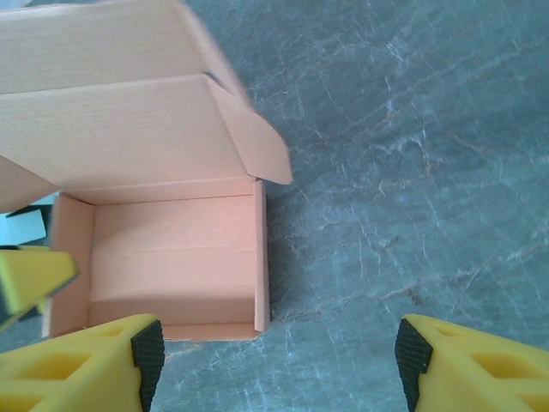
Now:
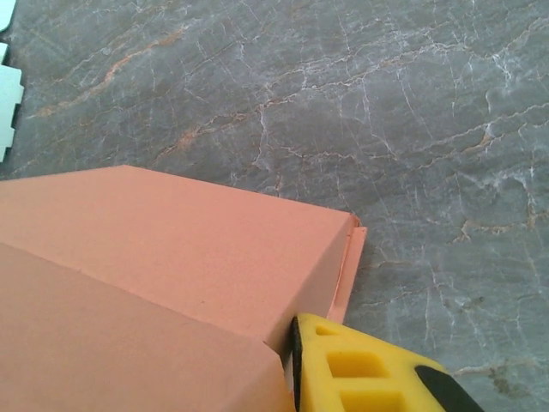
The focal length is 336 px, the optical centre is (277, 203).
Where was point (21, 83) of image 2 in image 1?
hidden
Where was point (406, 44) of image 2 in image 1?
[323, 50]
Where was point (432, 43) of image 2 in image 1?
[343, 45]
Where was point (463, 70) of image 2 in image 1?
[367, 62]
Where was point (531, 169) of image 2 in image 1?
[423, 131]
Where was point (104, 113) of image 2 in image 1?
hidden
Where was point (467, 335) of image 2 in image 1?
[390, 267]
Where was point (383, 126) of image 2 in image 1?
[314, 120]
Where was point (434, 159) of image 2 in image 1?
[353, 137]
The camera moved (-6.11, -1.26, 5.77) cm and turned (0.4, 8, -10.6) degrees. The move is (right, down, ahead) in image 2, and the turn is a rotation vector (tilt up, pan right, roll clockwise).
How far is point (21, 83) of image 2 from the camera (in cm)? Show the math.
In image 1: hidden, so can't triangulate
Estimated depth: about 33.3 cm
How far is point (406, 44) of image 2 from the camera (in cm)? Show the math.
In image 1: (323, 50)
Lens distortion: small
With the camera's turn undone = (323, 50) rotated by (-0.4, -8, 10.6) degrees = (303, 62)
Parallax in x = 303 - 406 = -103 px
Pixels from centre = 303 - 277 = 26 px
Depth = (focal length * move right - pixels from centre * move ahead) / parallax = (336 * (-6.11) - 26 * 5.77) / (-103) = (-2052.96 - 150.02) / (-103) = -2202.98 / (-103) = 21.4 cm
